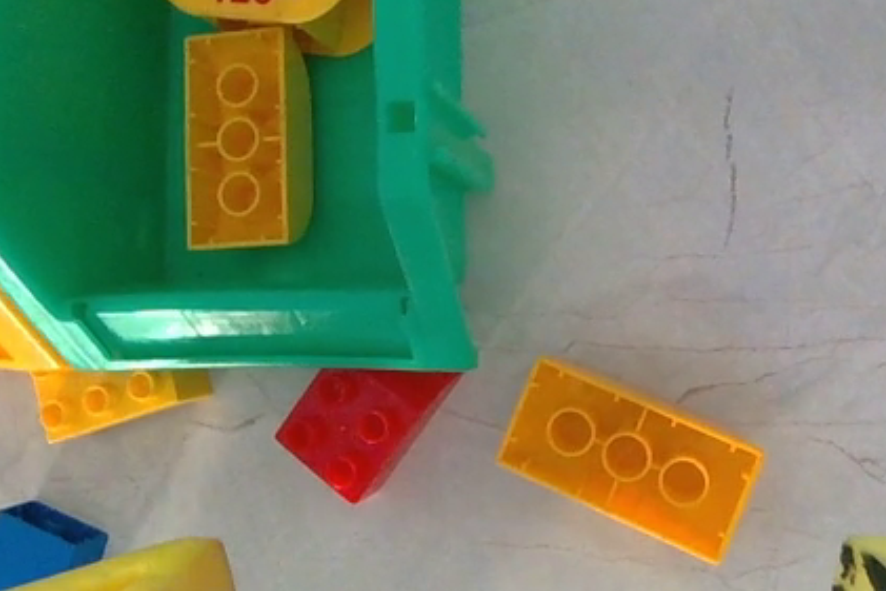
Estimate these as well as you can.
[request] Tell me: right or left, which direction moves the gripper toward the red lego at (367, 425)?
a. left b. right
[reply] a
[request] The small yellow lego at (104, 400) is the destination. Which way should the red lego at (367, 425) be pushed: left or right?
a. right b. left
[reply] b
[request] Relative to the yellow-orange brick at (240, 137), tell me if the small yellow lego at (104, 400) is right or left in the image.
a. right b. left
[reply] b
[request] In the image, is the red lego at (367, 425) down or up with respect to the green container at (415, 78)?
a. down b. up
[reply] a
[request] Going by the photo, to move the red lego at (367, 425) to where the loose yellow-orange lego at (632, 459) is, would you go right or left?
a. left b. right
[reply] b
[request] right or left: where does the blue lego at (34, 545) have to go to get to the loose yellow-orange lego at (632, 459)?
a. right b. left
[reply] a
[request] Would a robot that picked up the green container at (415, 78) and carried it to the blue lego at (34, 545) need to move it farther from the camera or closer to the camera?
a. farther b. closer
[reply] a
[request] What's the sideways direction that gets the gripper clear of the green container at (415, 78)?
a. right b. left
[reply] a
